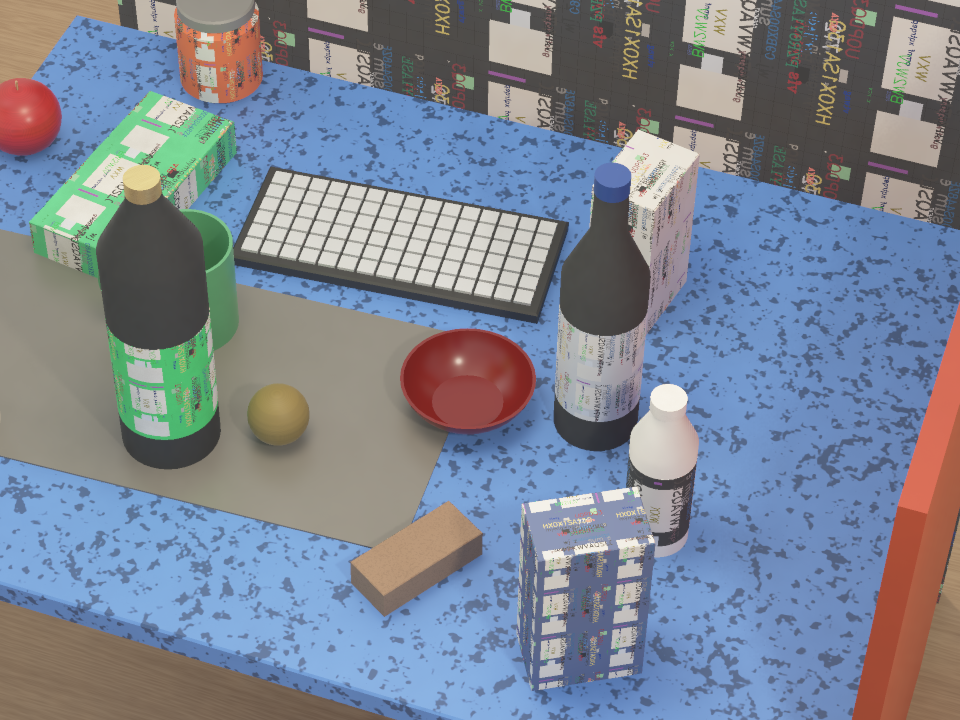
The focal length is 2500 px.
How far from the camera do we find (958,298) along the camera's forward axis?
2.36 meters

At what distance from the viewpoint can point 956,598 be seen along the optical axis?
9.873 feet

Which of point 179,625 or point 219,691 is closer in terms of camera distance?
point 179,625

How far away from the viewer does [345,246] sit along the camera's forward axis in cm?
237.8

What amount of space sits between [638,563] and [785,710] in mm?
200

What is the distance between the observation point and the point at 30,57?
3658mm

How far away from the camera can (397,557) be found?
2.10m

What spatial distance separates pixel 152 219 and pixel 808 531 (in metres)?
0.63

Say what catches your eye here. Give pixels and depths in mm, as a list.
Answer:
- box (137,139): 2430 mm
- keyboard (401,244): 2376 mm

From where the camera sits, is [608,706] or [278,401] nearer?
[608,706]

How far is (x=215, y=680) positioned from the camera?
2.91 metres

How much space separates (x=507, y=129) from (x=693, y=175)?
31.0 cm

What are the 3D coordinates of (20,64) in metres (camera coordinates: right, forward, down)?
(-0.670, 3.647, -0.431)

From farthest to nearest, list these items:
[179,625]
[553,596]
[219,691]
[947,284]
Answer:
[219,691]
[947,284]
[179,625]
[553,596]

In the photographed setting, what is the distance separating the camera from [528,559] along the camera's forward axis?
1967 millimetres

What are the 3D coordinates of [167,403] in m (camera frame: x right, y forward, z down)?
(-0.267, 2.140, 0.037)

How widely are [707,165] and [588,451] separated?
1.681 feet

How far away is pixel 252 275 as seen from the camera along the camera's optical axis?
2.37 m
